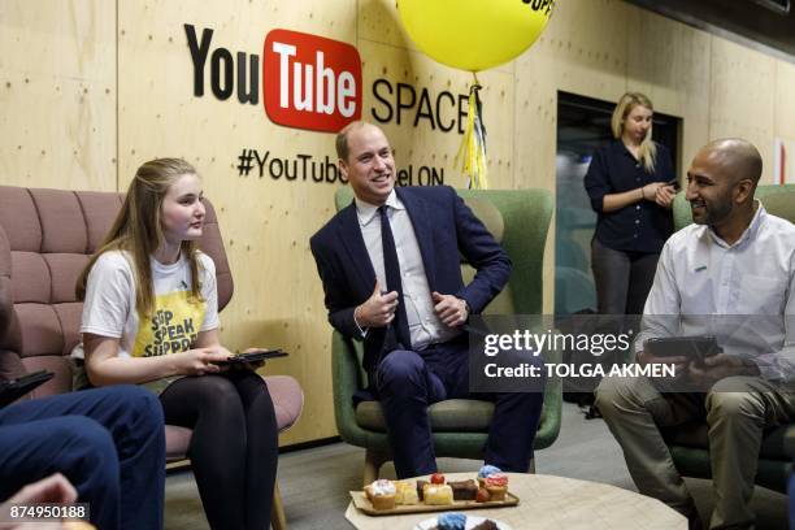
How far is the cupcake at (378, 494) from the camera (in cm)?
172.1
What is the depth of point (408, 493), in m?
1.758
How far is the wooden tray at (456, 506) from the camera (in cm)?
172.9
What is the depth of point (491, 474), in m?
1.874
